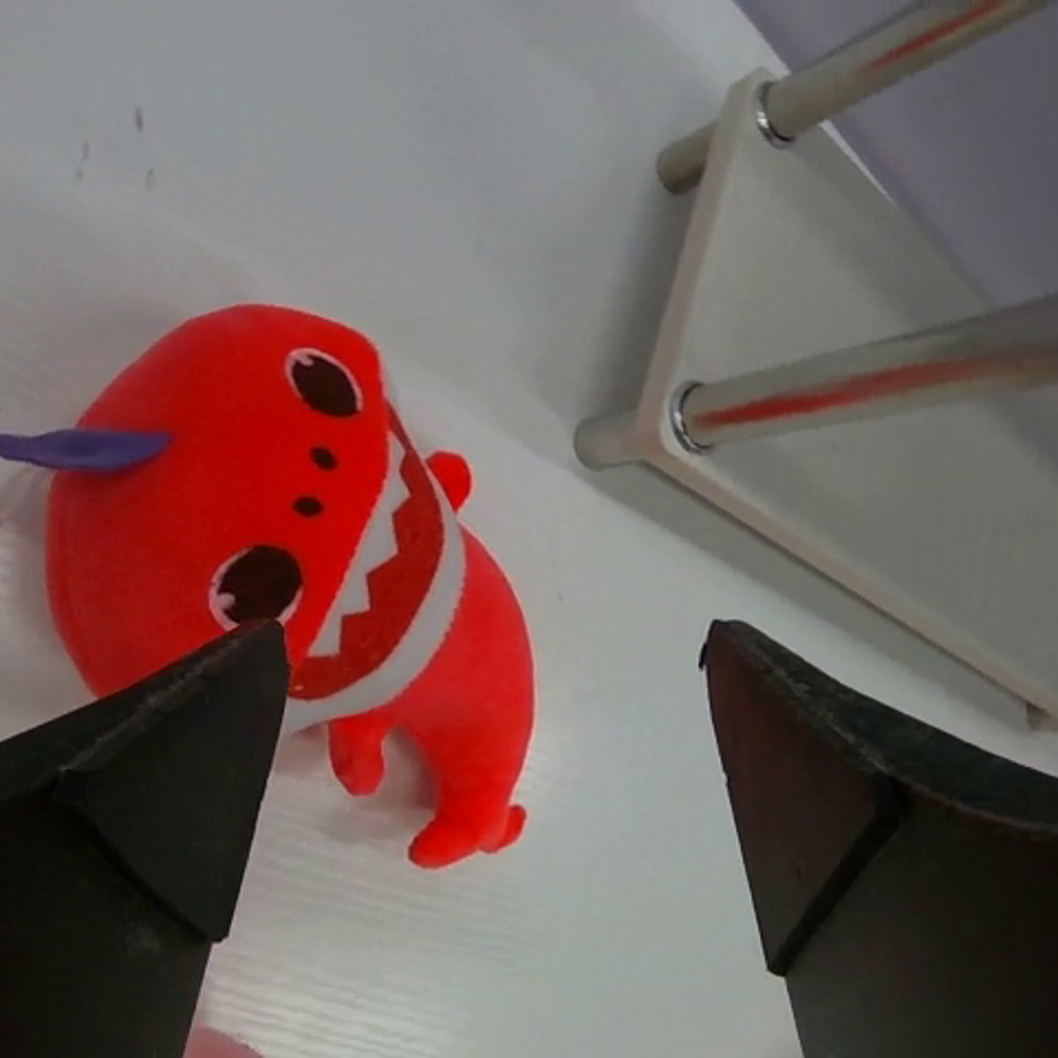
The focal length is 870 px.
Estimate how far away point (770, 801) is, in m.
0.12
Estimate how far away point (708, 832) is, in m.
0.43
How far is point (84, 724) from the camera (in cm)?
9.7
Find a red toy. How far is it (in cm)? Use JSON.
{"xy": [245, 479], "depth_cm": 21.4}
